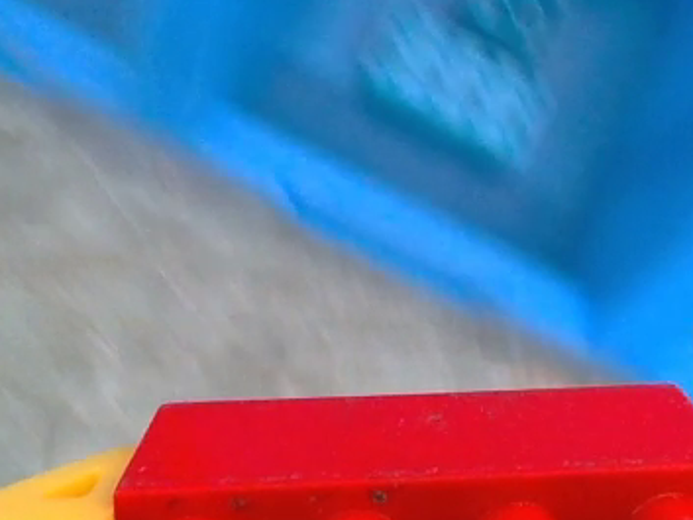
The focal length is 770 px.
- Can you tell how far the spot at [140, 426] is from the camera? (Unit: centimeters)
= 26.6
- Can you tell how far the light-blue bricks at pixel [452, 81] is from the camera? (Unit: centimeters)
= 27.2
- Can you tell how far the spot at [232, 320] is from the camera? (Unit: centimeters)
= 27.4
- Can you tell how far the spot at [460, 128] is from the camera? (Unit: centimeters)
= 27.1
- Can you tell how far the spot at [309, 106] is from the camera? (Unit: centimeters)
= 28.4
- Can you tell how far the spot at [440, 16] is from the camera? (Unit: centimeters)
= 29.6
